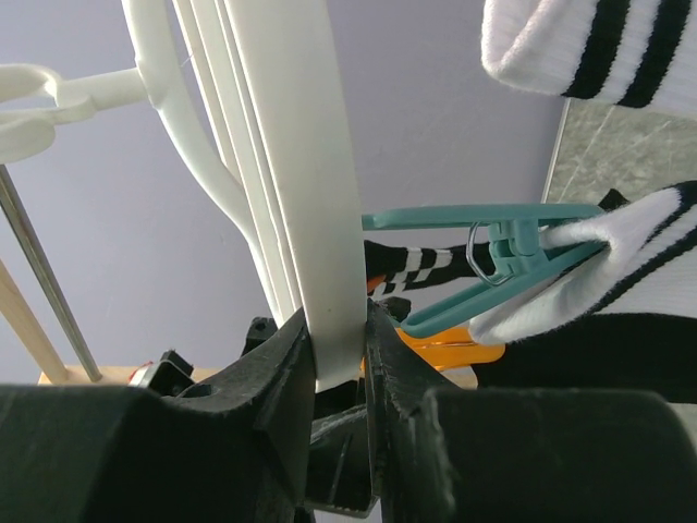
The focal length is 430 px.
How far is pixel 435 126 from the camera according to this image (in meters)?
0.601

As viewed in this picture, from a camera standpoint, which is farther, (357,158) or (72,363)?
(357,158)

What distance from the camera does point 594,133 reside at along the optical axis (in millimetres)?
551

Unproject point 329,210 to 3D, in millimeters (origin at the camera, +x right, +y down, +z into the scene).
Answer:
(-6, -11, 99)

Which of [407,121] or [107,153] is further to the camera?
[407,121]

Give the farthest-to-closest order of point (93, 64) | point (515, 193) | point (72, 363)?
1. point (515, 193)
2. point (93, 64)
3. point (72, 363)

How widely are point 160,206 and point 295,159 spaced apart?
20.54 inches

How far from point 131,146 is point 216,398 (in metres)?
0.547

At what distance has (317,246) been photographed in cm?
10.3

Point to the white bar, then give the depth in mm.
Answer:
[316, 163], 94 mm

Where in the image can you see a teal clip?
[512,256]

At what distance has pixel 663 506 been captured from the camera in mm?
28

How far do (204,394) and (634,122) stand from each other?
0.578m

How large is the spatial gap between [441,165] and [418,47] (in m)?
0.160

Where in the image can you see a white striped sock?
(610, 272)

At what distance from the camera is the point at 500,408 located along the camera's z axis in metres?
0.033

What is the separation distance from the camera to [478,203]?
2.132 ft

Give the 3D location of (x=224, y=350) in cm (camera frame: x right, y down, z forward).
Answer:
(-19.6, 13.5, 63.3)

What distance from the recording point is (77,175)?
1.722 feet

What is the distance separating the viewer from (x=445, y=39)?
1.869ft
